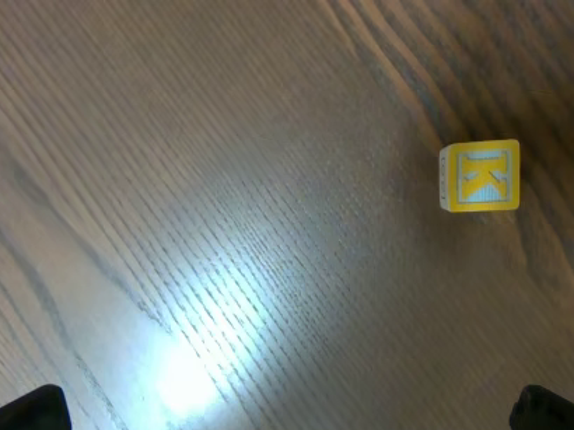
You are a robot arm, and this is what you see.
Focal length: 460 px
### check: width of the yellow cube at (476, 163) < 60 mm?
yep

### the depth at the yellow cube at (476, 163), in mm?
Depth: 198 mm.

